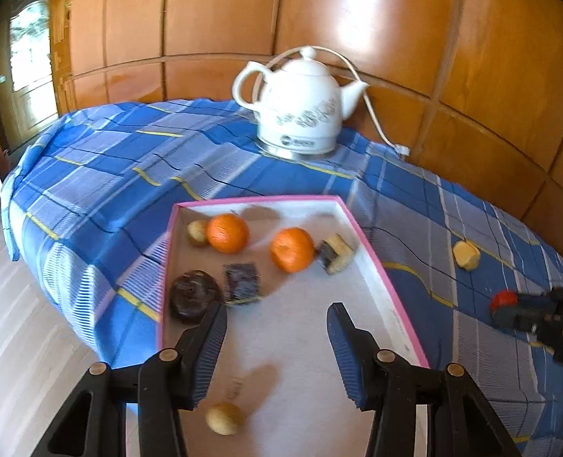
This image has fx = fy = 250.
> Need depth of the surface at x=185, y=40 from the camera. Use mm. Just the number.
525
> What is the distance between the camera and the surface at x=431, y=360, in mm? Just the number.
161
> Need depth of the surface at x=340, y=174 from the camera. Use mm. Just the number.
380
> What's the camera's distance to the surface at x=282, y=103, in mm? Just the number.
363
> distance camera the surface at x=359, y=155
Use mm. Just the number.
472
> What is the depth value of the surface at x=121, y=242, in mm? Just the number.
212
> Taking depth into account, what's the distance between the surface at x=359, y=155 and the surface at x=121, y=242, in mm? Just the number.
443
